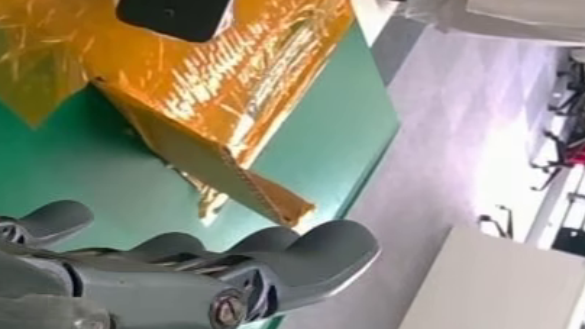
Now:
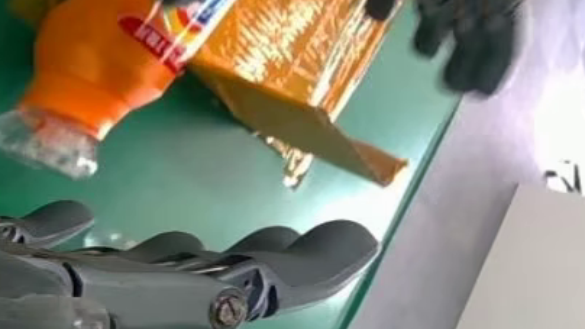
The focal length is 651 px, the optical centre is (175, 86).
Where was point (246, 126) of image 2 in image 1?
[161, 158]
